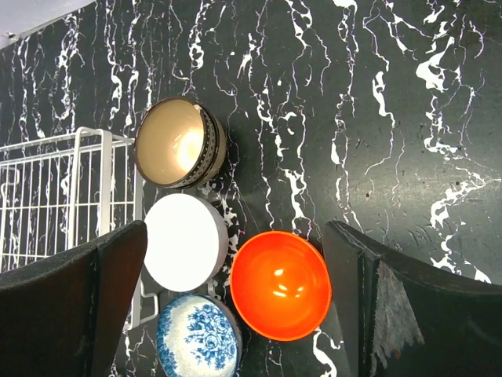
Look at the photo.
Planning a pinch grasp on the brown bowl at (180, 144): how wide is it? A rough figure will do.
12 cm
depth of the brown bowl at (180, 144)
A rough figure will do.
41 cm
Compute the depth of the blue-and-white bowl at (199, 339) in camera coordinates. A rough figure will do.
41 cm
